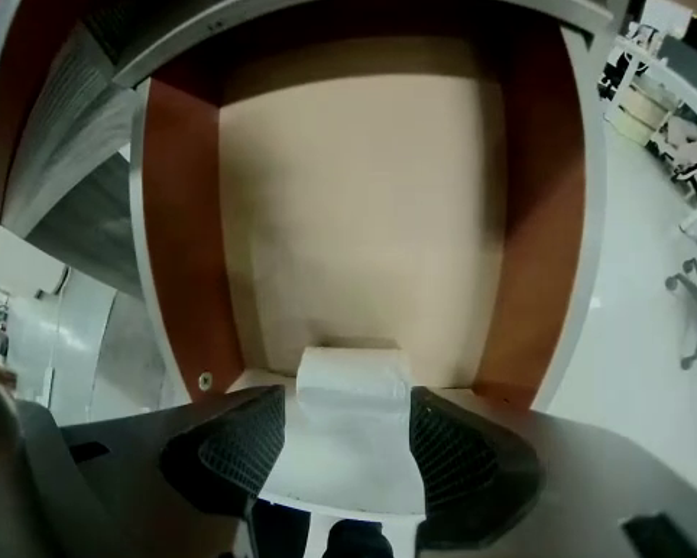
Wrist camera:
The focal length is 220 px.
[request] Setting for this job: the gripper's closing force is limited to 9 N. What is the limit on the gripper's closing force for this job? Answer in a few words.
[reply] 9 N
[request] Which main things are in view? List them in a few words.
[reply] Open drawer, white object, black gripper fingers, pale floor
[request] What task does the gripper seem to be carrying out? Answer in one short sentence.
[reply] It seems to be placing a white object into an open drawer or taking it out.
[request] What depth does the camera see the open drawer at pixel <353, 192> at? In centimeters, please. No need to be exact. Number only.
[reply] 11
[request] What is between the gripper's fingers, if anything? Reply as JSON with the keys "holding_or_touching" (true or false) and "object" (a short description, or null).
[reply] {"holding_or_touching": true, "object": "smooth white rounded object"}
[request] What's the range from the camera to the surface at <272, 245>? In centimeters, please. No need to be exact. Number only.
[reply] 12
